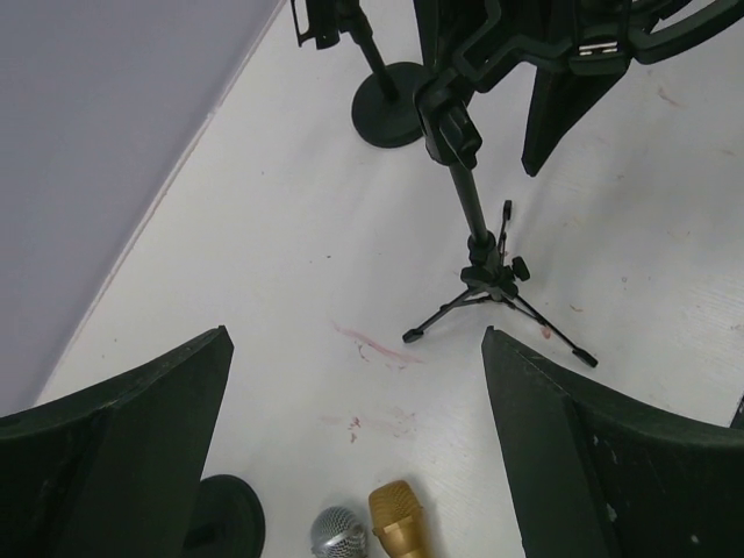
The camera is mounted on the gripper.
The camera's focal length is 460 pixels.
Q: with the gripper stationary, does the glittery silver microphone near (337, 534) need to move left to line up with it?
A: no
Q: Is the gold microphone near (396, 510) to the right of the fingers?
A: yes
